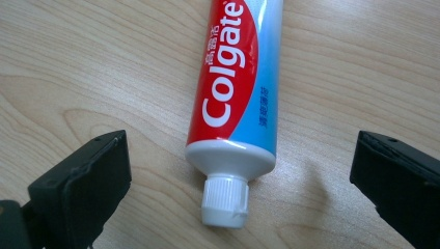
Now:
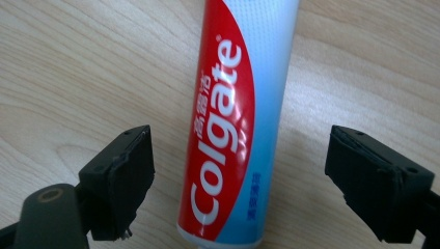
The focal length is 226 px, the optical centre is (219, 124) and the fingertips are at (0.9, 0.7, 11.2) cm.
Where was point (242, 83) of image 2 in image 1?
[245, 24]
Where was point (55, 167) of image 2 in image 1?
[58, 130]
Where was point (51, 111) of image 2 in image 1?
[66, 81]
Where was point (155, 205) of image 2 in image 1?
[156, 164]
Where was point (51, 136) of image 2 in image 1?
[61, 102]
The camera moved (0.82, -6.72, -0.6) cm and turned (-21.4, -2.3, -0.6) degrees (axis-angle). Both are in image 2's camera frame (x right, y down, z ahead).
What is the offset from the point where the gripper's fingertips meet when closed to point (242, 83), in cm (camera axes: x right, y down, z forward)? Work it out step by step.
In image 1: (245, 24)
Lens distortion: small
Without the rotation = (245, 24) rotated by (21.4, 2.3, 0.6) degrees = (266, -105)
Parallax in y = -105 - 83 = -188 px
Pixels from centre = -105 - 124 = -229 px
Depth = (focal length * move down - pixels from centre * move ahead) / parallax = (226 * (-6.72) - (-229) * (-0.6)) / (-188) = (-1518.72 - 137.4) / (-188) = -1656.12 / (-188) = 8.8 cm
Right of the camera = (x - centre x) * depth / focal length = (242 - 219) * 8.8 / 226 = 0.9 cm
Down from the camera = (y - centre y) * depth / focal length = (83 - 124) * 8.8 / 226 = -1.6 cm
From the fingertips = (right, down, depth) - fingertips = (0.9, -1.6, 8.8) - (0.9, 0.7, 11.2) = (0.0, -2.3, -2.4) cm
Would the fingertips close on that exact spot? no
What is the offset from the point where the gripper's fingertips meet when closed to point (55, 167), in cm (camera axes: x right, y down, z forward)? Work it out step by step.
In image 1: (58, 130)
Lens distortion: small
Without the rotation = (58, 130) rotated by (21.4, 2.3, 0.6) degrees = (62, 42)
Parallax in y = 42 - 167 = -125 px
Pixels from centre = 42 - 124 = -82 px
Depth = (focal length * move down - pixels from centre * move ahead) / parallax = (226 * (-6.72) - (-82) * (-0.6)) / (-125) = (-1518.72 - 49.2) / (-125) = -1567.92 / (-125) = 12.5 cm
Right of the camera = (x - centre x) * depth / focal length = (55 - 219) * 12.5 / 226 = -9.1 cm
Down from the camera = (y - centre y) * depth / focal length = (167 - 124) * 12.5 / 226 = 2.4 cm
From the fingertips = (right, down, depth) - fingertips = (-9.1, 2.4, 12.5) - (0.9, 0.7, 11.2) = (-10.0, 1.7, 1.3) cm
Would the fingertips close on that exact spot? no
